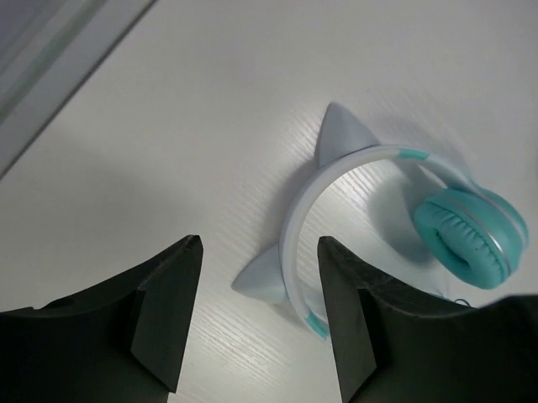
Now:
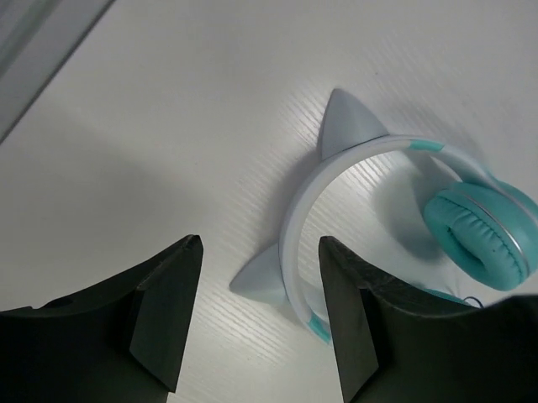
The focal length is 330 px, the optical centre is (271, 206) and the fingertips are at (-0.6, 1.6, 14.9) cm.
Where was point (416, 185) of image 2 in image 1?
[407, 194]
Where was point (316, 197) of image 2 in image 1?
[313, 202]
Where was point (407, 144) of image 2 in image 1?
[396, 153]
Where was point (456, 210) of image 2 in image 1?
[442, 213]
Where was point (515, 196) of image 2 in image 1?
[494, 199]
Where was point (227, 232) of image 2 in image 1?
[230, 234]
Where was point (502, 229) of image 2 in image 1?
[483, 230]
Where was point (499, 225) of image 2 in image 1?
[481, 226]
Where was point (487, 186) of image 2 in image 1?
[470, 191]
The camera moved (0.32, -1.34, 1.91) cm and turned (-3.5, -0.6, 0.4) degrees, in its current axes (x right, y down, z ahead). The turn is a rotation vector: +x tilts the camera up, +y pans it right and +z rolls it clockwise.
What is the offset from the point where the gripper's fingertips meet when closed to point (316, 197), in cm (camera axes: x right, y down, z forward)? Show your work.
Same point in image 1: (313, 202)
Lens distortion: small
Without the rotation = (313, 202) rotated by (3.5, 0.6, -0.4) degrees = (317, 181)
Shift in y = 181 - 197 = -16 px
Pixels from centre = 181 - 206 = -25 px
Depth = (focal length × move down - pixels from centre × move ahead) / shift = (330 × (-1.34) - (-25) × 1.91) / (-16) = (-442.2 - (-47.75)) / (-16) = -394.45 / (-16) = 24.7 cm
Right of the camera = (x - centre x) × depth / focal length = (316 - 271) × 24.7 / 330 = 3.4 cm
Down from the camera = (y - centre y) × depth / focal length = (197 - 206) × 24.7 / 330 = -0.7 cm
From the fingertips = (right, down, depth) - fingertips = (3.4, -0.7, 24.7) - (-0.6, 1.6, 14.9) = (4.0, -2.3, 9.8) cm
If I closed now, would that point be between the fingertips? no
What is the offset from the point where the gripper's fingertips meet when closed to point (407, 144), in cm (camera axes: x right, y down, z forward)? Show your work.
Same point in image 1: (396, 153)
Lens distortion: small
Without the rotation = (396, 153) rotated by (3.5, 0.6, -0.4) degrees = (401, 131)
Shift in y = 131 - 144 = -13 px
Pixels from centre = 131 - 206 = -75 px
Depth = (focal length × move down - pixels from centre × move ahead) / shift = (330 × (-1.34) - (-75) × 1.91) / (-13) = (-442.2 - (-143.25)) / (-13) = -298.95 / (-13) = 23.0 cm
Right of the camera = (x - centre x) × depth / focal length = (407 - 271) × 23.0 / 330 = 9.5 cm
Down from the camera = (y - centre y) × depth / focal length = (144 - 206) × 23.0 / 330 = -4.3 cm
From the fingertips = (right, down, depth) - fingertips = (9.5, -4.3, 23.0) - (-0.6, 1.6, 14.9) = (10.1, -5.9, 8.1) cm
If I closed now, would that point be between the fingertips? no
